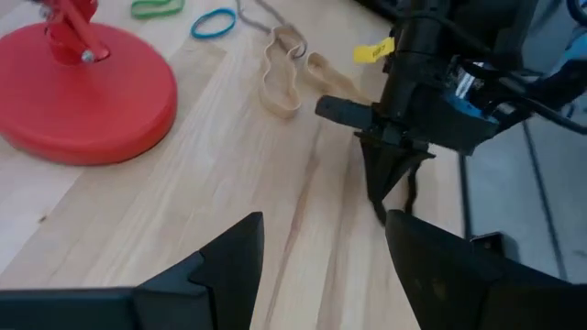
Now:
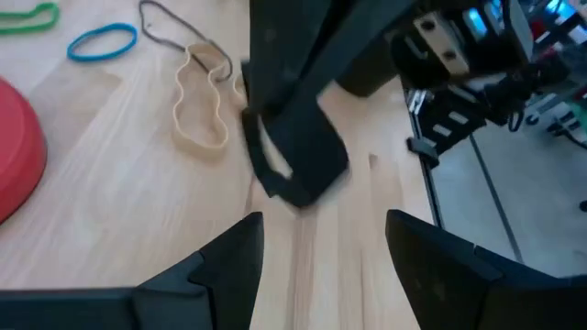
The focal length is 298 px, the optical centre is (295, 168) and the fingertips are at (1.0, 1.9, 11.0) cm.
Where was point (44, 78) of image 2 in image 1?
[178, 49]
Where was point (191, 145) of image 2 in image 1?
[273, 106]
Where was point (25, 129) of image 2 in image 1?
[171, 85]
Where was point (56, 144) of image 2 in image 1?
[187, 97]
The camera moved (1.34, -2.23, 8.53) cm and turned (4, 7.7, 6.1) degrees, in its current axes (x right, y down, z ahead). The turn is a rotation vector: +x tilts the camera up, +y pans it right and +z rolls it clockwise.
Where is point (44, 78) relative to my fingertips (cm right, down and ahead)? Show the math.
Match in image 1: (178, 49)
Lens distortion: small
Without the rotation = (178, 49) rotated by (-4, -7.7, -6.1) degrees = (121, 81)
Disparity in x = 121 − 44 = 77 px
Pixels from centre = 121 − 295 = -174 px
Depth = (focal length × move right − pixels from centre × move ahead) ÷ disparity = (298 × 1.34 − (-174) × 8.53) ÷ 77 = (399.32 − (-1484.22)) ÷ 77 = 1883.54 ÷ 77 = 24.5 cm
Right of the camera ≈ -21.0 cm
Down from the camera ≈ -7.5 cm
Offset = (right, down, depth) − fingertips = (-21.0, -7.5, 24.5) − (1.0, 1.9, 11.0) = (-22.0, -9.4, 13.5) cm
Between the fingers? no
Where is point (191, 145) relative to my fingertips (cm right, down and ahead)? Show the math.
Match in image 1: (273, 106)
Lens distortion: small
Without the rotation = (273, 106) rotated by (-4, -7.7, -6.1) degrees = (227, 131)
Disparity in x = 227 − 191 = 36 px
Pixels from centre = 227 − 295 = -68 px
Depth = (focal length × move right − pixels from centre × move ahead) ÷ disparity = (298 × 1.34 − (-68) × 8.53) ÷ 36 = (399.32 − (-580.04)) ÷ 36 = 979.36 ÷ 36 = 27.2 cm
Right of the camera = (x − centre x) × depth ÷ focal length = (191 − 295) × 27.2 ÷ 298 = -9.5 cm
Down from the camera = (y − centre y) × depth ÷ focal length = (145 − 168) × 27.2 ÷ 298 = -2.1 cm
Offset = (right, down, depth) − fingertips = (-9.5, -2.1, 27.2) − (1.0, 1.9, 11.0) = (-10.5, -4.0, 16.2) cm
Between the fingers? no
